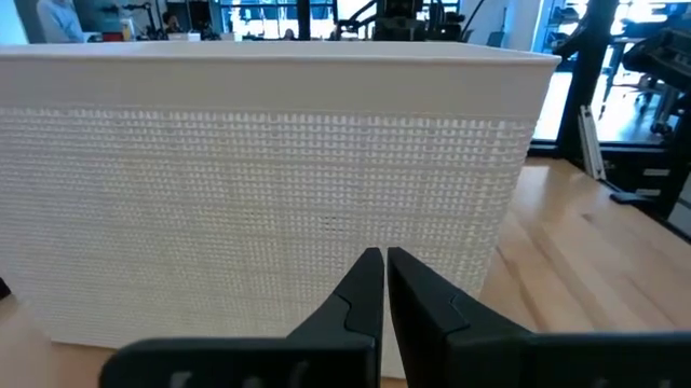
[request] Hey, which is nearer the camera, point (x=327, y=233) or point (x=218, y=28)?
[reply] I'd say point (x=327, y=233).
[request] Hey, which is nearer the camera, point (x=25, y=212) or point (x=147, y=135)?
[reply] I'd say point (x=147, y=135).
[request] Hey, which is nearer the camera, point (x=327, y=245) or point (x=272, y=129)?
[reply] I'd say point (x=272, y=129).
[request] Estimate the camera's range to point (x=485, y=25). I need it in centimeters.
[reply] Estimated at 367.2 cm.
